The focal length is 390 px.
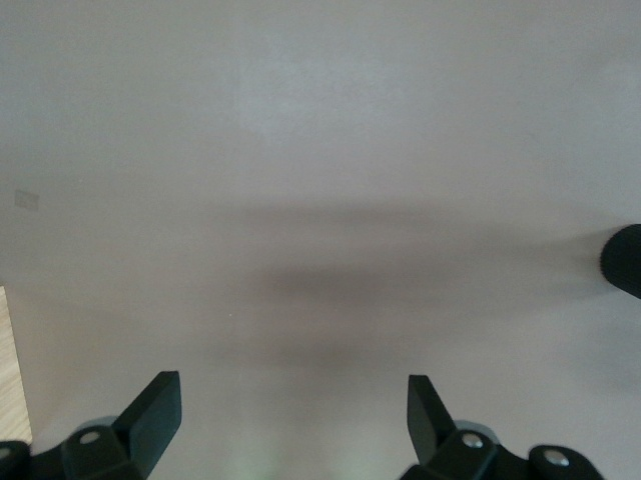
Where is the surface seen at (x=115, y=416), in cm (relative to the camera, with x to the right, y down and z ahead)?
(-31.0, 26.2, 57.3)

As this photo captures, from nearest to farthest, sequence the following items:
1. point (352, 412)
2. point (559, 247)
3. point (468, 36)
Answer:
point (468, 36) → point (559, 247) → point (352, 412)

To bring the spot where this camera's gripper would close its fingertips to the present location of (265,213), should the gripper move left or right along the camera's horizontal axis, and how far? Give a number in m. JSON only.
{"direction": "left", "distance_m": 0.063}

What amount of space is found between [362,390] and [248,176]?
13.71 inches

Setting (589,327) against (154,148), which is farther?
(589,327)

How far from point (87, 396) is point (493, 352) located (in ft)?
1.97

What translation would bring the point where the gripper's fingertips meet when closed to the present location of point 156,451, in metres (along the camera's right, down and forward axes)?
(-0.044, 0.009, -0.038)

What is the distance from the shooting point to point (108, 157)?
482 mm

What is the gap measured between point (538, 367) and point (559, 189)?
0.26m

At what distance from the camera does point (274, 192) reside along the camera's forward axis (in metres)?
0.50

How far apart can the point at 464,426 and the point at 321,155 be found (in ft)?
1.51

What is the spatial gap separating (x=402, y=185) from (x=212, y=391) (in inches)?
15.76

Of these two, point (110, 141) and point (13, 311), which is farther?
point (13, 311)

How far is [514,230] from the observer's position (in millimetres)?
514

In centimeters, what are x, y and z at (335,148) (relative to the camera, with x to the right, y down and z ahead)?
(1.5, -11.6, 48.3)

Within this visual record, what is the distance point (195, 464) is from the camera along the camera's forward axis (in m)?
0.60

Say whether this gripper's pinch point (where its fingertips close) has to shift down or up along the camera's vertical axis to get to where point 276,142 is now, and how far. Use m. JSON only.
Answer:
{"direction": "up", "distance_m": 0.183}

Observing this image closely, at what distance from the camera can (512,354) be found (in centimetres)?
56.1

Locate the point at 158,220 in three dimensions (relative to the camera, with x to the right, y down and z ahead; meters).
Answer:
(-0.214, -0.028, 0.502)

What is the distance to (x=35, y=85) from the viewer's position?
46.0cm

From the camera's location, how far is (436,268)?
525mm

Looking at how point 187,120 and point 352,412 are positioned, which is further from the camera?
point 352,412

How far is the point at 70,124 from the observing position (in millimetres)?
472

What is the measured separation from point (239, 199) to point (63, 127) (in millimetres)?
231

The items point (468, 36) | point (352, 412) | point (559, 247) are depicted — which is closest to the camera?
point (468, 36)

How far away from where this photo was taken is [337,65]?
1.507 ft

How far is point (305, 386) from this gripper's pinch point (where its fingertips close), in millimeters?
433
